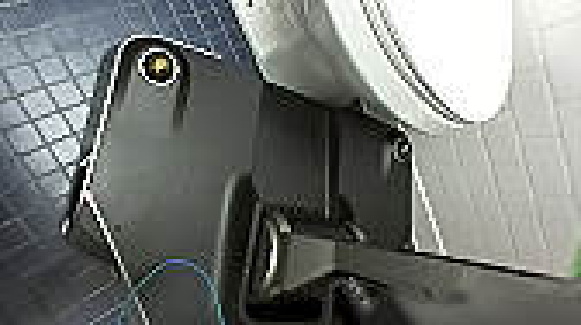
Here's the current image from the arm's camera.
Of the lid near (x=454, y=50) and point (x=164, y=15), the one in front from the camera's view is the lid near (x=454, y=50).
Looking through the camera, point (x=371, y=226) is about 643 mm away.
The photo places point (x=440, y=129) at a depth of 567 mm.
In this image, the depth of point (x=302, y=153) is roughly 614 mm.
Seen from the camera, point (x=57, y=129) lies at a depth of 609 mm.
